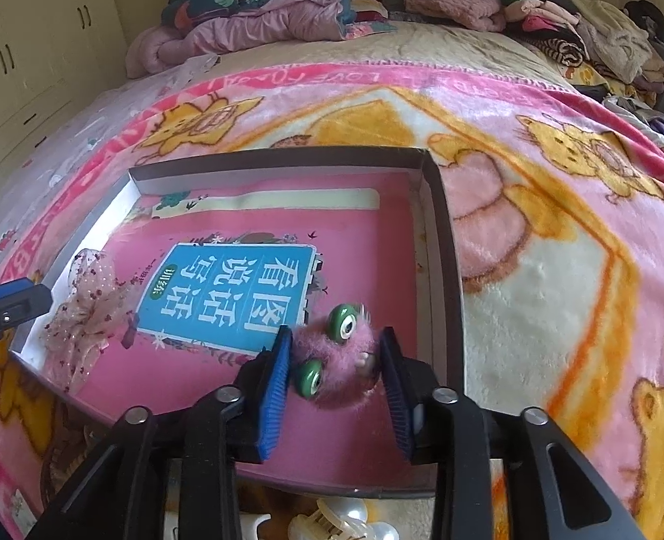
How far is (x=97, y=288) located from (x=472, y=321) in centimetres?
25.1

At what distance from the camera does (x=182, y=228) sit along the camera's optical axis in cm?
24.7

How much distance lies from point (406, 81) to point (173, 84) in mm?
691

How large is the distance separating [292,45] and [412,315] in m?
1.08

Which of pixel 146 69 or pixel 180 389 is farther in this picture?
pixel 146 69

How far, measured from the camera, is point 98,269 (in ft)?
0.58

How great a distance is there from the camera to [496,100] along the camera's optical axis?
385 mm

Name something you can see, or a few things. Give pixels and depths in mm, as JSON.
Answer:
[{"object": "sheer spotted bow hair clip", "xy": [86, 312], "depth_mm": 170}, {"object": "pink book", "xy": [232, 291], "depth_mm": 194}, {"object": "shallow grey-rimmed box", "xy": [444, 241], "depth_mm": 170}, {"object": "pink cartoon blanket", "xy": [566, 241], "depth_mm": 192}]

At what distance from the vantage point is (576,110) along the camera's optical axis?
36.0 cm

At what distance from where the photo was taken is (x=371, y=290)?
18.8cm

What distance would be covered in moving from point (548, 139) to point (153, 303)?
18.02 inches

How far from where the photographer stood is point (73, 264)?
17.8 cm

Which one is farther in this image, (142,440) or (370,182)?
(370,182)

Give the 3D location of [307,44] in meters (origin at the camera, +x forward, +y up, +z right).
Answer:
(0.848, 0.760, -0.086)

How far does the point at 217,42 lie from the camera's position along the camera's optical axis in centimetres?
94.5

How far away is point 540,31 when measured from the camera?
809 millimetres

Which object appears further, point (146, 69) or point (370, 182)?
point (146, 69)

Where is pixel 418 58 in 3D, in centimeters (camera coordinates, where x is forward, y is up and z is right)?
(59.8, 50.6, 20.8)
